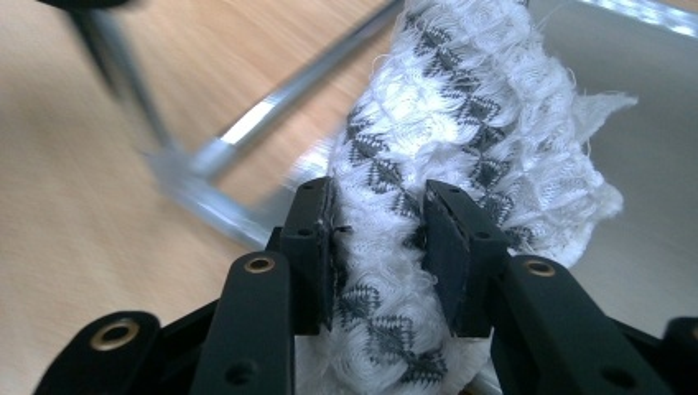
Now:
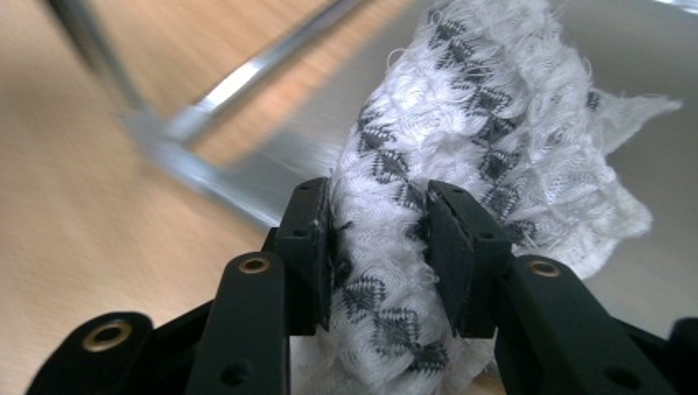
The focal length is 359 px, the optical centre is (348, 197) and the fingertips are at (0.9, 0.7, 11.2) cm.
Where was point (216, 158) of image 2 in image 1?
[243, 194]
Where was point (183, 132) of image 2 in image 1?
[208, 166]
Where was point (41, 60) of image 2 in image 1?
[60, 80]
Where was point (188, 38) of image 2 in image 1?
[213, 60]
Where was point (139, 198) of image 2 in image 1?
[163, 238]
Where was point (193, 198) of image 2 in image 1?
[219, 238]
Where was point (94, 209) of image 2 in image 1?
[120, 247]
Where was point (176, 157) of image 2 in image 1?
[201, 194]
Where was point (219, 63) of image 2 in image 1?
[248, 88]
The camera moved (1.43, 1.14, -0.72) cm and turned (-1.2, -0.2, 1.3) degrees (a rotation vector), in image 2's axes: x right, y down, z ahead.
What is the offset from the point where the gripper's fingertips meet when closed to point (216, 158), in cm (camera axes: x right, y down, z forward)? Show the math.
Same point in image 1: (243, 194)
Lens distortion: small
Without the rotation = (243, 194) rotated by (1.2, 0.2, -1.3) degrees = (244, 189)
Parallax in y = 189 - 158 = 31 px
Pixels from centre = 189 - 197 = -8 px
Depth = (focal length · move down - pixels from centre · move ahead) / parallax = (359 · 1.14 - (-8) · (-0.72)) / 31 = (409.26 - 5.76) / 31 = 403.5 / 31 = 13.0 cm
Right of the camera = (x - centre x) · depth / focal length = (216 - 348) · 13.0 / 359 = -4.8 cm
Down from the camera = (y - centre y) · depth / focal length = (158 - 197) · 13.0 / 359 = -1.4 cm
Offset = (right, down, depth) - fingertips = (-4.8, -1.4, 13.0) - (0.9, 0.7, 11.2) = (-5.7, -2.1, 1.8) cm
Is that point where the fingertips would close? no
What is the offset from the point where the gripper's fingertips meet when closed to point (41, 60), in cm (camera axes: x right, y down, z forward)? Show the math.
Same point in image 1: (60, 80)
Lens distortion: small
Without the rotation = (60, 80) rotated by (1.2, 0.2, -1.3) degrees = (57, 79)
Parallax in y = 79 - 60 = 19 px
Pixels from centre = 79 - 197 = -118 px
Depth = (focal length · move down - pixels from centre · move ahead) / parallax = (359 · 1.14 - (-118) · (-0.72)) / 19 = (409.26 - 84.96) / 19 = 324.3 / 19 = 17.1 cm
Right of the camera = (x - centre x) · depth / focal length = (41 - 348) · 17.1 / 359 = -14.6 cm
Down from the camera = (y - centre y) · depth / focal length = (60 - 197) · 17.1 / 359 = -6.5 cm
Offset = (right, down, depth) - fingertips = (-14.6, -6.5, 17.1) - (0.9, 0.7, 11.2) = (-15.5, -7.2, 5.9) cm
Is that point where the fingertips would close? no
